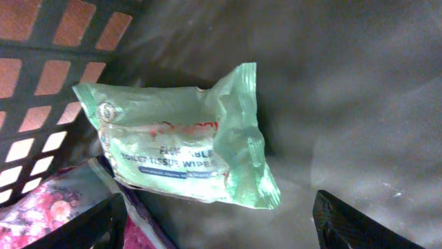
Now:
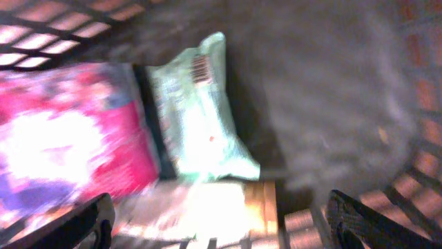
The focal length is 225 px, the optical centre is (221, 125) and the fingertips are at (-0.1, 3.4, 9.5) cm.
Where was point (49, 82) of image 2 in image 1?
[19, 216]
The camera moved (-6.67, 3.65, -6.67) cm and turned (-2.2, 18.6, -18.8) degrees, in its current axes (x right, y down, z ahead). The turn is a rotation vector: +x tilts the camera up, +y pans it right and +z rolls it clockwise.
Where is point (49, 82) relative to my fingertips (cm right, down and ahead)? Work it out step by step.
Same point in image 1: (19, 216)
Lens distortion: small
Corrected for the turn = (19, 216) rotated by (2.2, -18.6, 18.8) degrees = (-206, 130)
Shift in x = -206 − 49 = -255 px
Pixels from centre = -206 − 221 = -427 px
Depth = (focal length × move right − pixels from centre × move ahead) ÷ shift = (225 × (-6.67) − (-427) × (-6.67)) ÷ (-255) = (-1500.75 − 2848.09) ÷ (-255) = -4348.84 ÷ (-255) = 17.1 cm
Right of the camera ≈ -13.3 cm
Down from the camera ≈ -3.3 cm
Offset = (right, down, depth) − fingertips = (-13.3, -3.3, 17.1) − (-0.1, 3.4, 9.5) = (-13.2, -6.7, 7.6) cm
Would the fingertips close on that exact spot? no
